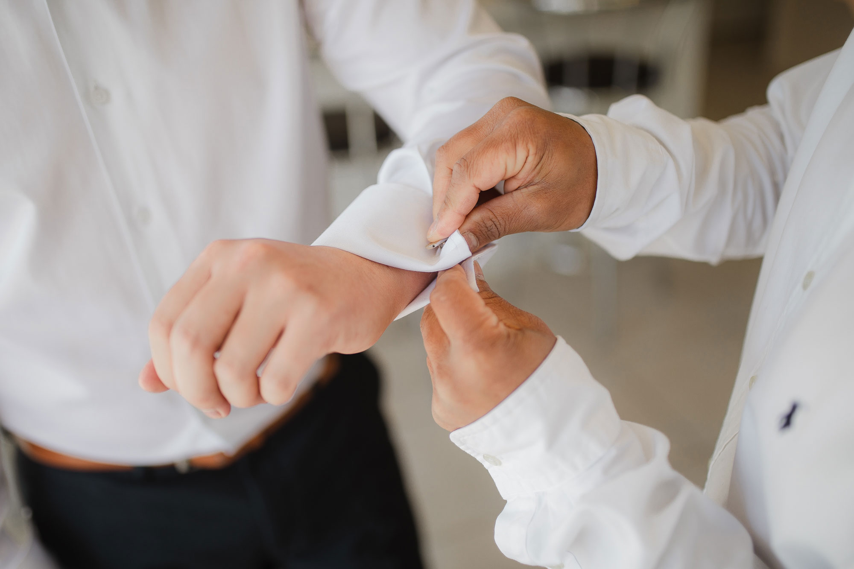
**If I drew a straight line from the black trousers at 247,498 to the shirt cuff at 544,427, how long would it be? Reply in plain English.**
37.1 centimeters

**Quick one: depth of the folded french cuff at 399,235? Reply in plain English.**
Looks like 51.2 centimeters.

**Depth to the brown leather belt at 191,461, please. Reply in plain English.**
The camera is 66.6 centimeters from the brown leather belt at 191,461.

